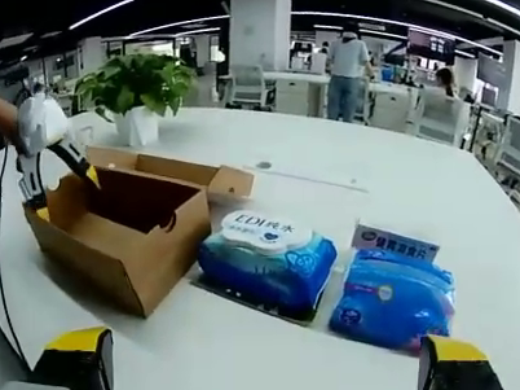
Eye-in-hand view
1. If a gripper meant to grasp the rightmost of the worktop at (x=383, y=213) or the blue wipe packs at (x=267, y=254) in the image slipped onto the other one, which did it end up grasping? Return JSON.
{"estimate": "the blue wipe packs"}
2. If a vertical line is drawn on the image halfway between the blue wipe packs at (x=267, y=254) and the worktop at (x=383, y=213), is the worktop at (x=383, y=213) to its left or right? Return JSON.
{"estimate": "right"}
